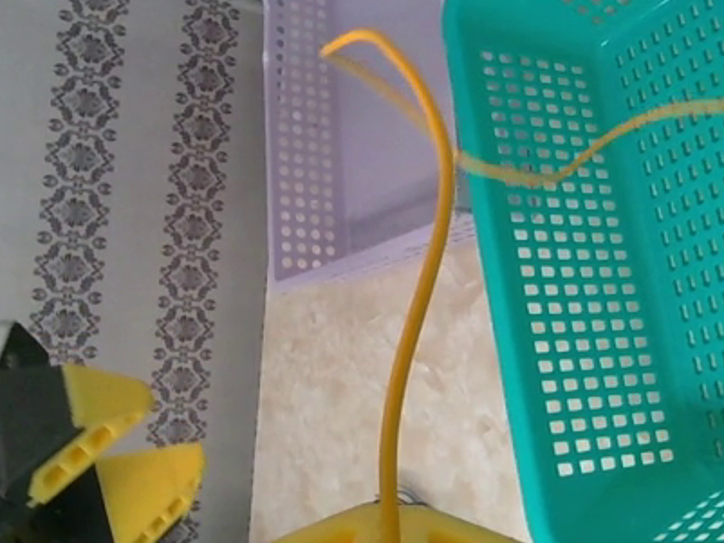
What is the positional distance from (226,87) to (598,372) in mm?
637

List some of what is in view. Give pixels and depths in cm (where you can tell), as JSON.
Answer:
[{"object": "purple basket", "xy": [356, 103], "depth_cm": 69.6}, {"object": "yellowish cable", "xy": [421, 302]}]

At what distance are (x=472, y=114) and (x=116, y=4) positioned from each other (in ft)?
1.826

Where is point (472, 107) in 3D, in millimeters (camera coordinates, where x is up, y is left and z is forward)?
(95, -64, 407)

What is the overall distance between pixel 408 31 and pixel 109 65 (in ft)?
1.177

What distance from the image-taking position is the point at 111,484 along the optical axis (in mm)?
375

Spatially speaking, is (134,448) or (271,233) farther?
(134,448)

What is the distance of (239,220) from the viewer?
0.879 metres

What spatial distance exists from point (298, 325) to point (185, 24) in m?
0.385

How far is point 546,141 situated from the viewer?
16.49 inches

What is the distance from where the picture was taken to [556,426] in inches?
14.13

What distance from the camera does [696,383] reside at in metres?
0.384

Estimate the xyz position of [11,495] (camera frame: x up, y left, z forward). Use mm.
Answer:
(-91, 142, 291)

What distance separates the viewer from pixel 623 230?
1.374 feet

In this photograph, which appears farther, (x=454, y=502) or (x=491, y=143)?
(x=454, y=502)

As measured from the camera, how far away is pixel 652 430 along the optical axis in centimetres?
38.0

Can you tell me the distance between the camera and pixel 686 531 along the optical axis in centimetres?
31.9

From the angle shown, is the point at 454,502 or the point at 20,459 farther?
the point at 454,502
